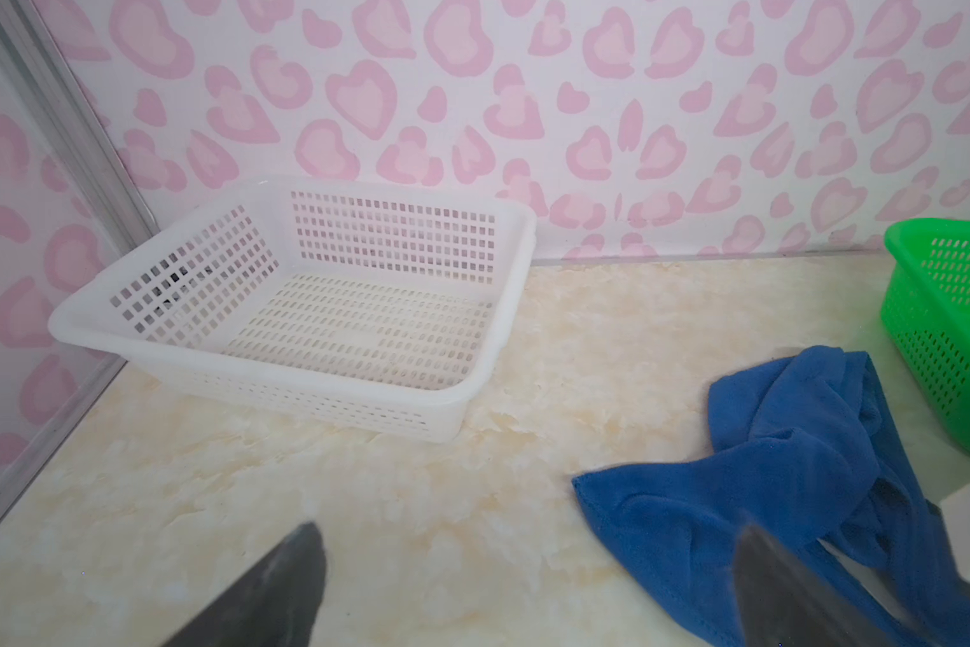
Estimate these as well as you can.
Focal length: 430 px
<question>Depth estimate for the blue towel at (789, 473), please.</question>
<answer>approx. 29.6 centimetres</answer>
<question>How far must the end effector move forward until its tips are level with the white perforated basket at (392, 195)?</question>
<answer>approx. 42.2 centimetres</answer>
<question>distance left right from fingers to the white perforated basket?</question>
<answer>left 14.2 centimetres</answer>
<question>Relative to the gripper, how far over to the left or right is the blue towel?</question>
<answer>right 18.7 centimetres</answer>
